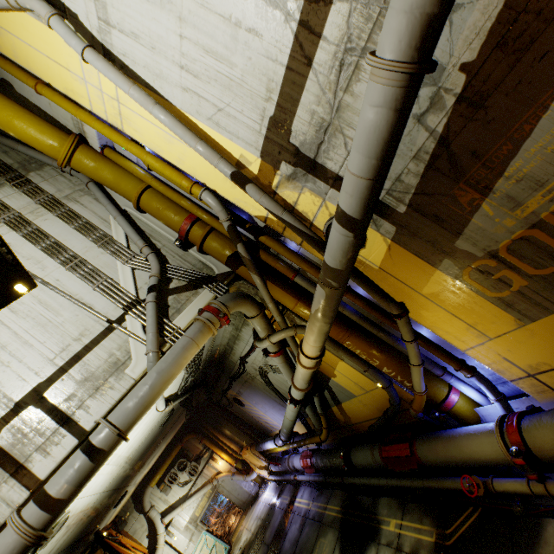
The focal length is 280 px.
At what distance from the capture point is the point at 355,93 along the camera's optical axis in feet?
12.4

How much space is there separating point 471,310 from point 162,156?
23.6ft

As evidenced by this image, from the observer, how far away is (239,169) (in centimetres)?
558

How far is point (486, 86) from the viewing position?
10.3 ft

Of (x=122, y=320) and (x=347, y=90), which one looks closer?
(x=347, y=90)

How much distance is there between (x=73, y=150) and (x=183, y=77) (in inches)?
161

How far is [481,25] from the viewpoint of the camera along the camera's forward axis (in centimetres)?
287

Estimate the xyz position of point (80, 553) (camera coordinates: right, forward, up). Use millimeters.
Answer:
(-7509, 10562, -10546)

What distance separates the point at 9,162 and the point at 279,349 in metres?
9.50

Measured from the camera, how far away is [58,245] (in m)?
6.83

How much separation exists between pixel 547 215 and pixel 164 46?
637 cm

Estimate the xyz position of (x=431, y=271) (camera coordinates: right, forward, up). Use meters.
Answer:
(2.75, 4.93, 0.10)

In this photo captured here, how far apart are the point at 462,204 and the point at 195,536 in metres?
23.6

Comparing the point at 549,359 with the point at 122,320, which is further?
the point at 122,320

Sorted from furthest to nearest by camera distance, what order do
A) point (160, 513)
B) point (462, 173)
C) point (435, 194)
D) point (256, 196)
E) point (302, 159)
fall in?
point (160, 513), point (256, 196), point (302, 159), point (435, 194), point (462, 173)

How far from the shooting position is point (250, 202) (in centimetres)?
599

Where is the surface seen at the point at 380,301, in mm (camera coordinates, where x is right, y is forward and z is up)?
(2017, 5402, -481)

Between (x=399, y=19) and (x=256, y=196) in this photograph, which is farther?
(x=256, y=196)

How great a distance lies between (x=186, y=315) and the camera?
680cm

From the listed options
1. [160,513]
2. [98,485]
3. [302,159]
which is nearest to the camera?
[302,159]

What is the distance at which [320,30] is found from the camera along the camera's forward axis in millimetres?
3547

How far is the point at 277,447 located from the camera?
1341 cm

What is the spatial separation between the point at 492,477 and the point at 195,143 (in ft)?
28.1
